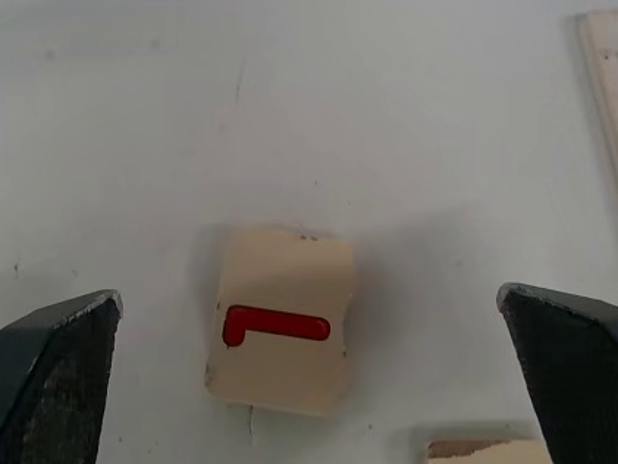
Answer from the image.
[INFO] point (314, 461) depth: 11.0 cm.
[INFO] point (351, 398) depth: 11.5 cm.
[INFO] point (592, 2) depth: 15.2 cm.
